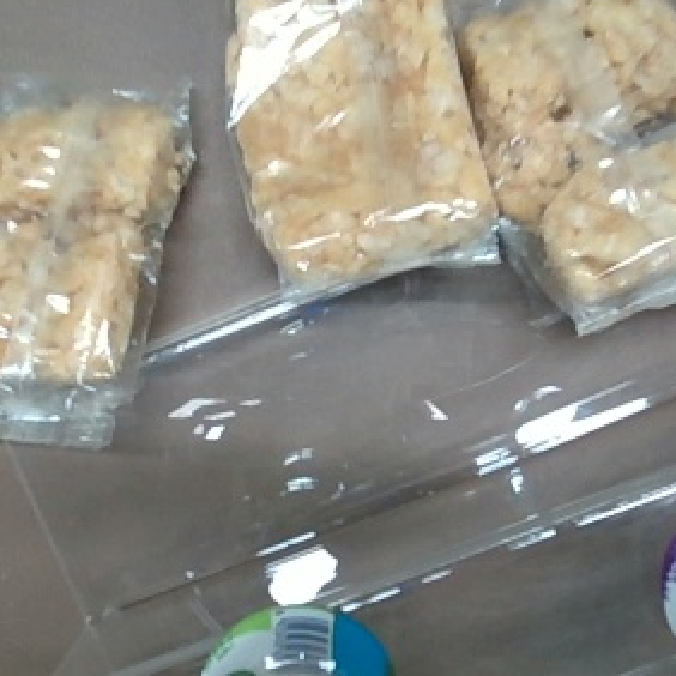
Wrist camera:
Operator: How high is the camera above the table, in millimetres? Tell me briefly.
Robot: The camera is 318 millimeters above the table.
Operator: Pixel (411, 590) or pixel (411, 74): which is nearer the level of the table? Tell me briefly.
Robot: The one that's lower is pixel (411, 590).
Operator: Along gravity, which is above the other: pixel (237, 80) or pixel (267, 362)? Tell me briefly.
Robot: The one that's higher is pixel (237, 80).
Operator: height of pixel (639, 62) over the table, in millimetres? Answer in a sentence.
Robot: Relative to the table, the height of pixel (639, 62) is 35 millimeters.
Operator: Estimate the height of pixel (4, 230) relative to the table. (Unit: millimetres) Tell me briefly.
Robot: Pixel (4, 230) is 36 millimeters above the table.
